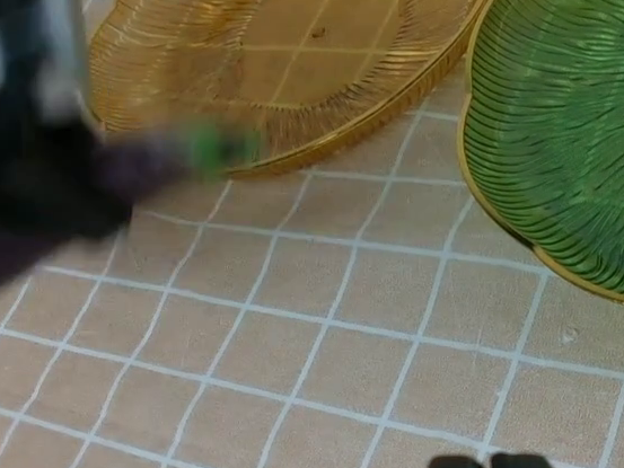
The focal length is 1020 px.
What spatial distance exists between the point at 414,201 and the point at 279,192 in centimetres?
7.7

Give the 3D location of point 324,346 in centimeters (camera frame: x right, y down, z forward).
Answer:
(0.5, 4.9, 44.9)

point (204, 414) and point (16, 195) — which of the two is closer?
point (16, 195)

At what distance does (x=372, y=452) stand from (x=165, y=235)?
182 millimetres

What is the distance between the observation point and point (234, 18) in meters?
0.606

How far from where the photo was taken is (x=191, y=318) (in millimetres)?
496

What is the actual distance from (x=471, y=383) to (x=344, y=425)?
56mm

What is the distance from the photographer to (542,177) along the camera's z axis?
430mm

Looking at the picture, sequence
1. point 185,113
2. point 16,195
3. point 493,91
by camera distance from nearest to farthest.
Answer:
point 16,195
point 493,91
point 185,113

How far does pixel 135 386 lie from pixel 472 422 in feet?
0.563

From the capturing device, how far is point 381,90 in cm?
51.4

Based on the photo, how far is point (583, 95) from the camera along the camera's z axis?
17.69 inches

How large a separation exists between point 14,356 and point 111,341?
0.194 feet

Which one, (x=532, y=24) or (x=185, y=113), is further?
(x=185, y=113)

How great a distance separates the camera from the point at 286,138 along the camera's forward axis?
52.9cm

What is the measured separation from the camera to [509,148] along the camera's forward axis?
1.438ft

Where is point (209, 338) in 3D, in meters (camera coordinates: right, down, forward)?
(-0.047, 0.049, 0.484)

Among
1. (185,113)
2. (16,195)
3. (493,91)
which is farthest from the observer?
(185,113)

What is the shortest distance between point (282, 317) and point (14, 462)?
145 millimetres

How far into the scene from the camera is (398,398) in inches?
16.38

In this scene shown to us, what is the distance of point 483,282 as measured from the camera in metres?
0.426

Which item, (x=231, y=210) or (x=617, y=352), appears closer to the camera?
(x=617, y=352)

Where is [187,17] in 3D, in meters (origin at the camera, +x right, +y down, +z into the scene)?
(-0.071, -0.126, 0.618)
